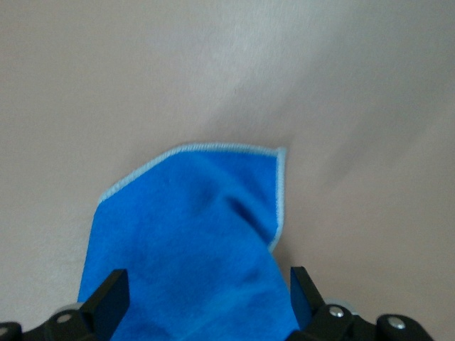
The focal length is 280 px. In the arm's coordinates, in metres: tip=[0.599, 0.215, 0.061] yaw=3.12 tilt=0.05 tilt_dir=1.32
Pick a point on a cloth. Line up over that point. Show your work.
Cloth: at (192, 223)
Spot straight below the gripper: (215, 237)
Error right in the image ~ -0.018 m
Error up in the image ~ 0.011 m
Image right, in the arm's axes = (cos(yaw), sin(yaw)) = (cos(3.12), sin(3.12)) = (-1.000, 0.022)
Image up, in the arm's axes = (-sin(yaw), cos(yaw)) = (-0.022, -1.000)
Move = error right * image right + error up * image up = -0.018 * (-1.000, 0.022) + 0.011 * (-0.022, -1.000) = (0.018, -0.011) m
New position = tip + move = (0.599, 0.215) + (0.018, -0.011) = (0.617, 0.204) m
Length of the move = sqrt(0.018**2 + (-0.011)**2) = 0.021 m
Lined up before moving (within 0.02 m)? 0.021 >= 0.02, so no
